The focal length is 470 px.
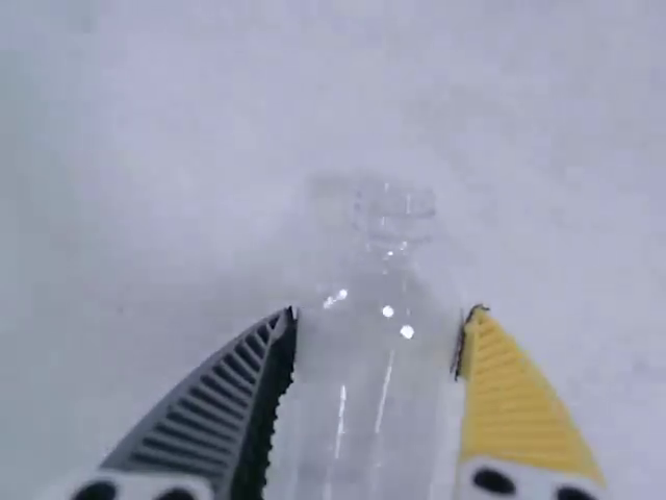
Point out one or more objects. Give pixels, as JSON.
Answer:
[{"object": "held bottle", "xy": [365, 411]}]

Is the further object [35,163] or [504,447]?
[35,163]

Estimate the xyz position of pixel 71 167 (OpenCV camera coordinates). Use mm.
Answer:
(-83, -27, 150)

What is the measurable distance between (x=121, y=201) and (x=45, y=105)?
3.6 centimetres

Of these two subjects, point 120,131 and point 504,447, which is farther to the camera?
point 120,131

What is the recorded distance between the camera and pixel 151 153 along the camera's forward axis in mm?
145

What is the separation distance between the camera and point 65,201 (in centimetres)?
15.3

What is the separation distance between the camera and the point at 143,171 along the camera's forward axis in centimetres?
14.7

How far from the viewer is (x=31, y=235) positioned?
15.8cm

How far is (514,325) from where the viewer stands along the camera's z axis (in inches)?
5.89

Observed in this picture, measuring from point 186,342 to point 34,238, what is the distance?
6.1 cm

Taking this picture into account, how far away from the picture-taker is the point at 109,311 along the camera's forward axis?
16.4 centimetres

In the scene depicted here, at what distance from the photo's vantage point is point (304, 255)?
0.150 metres

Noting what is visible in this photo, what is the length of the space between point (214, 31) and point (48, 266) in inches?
3.80

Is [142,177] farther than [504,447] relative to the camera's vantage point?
Yes

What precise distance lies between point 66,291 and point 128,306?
2.2 cm

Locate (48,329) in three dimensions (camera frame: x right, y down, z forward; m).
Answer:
(-0.102, 0.028, 0.168)

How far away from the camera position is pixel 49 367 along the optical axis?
6.81 inches
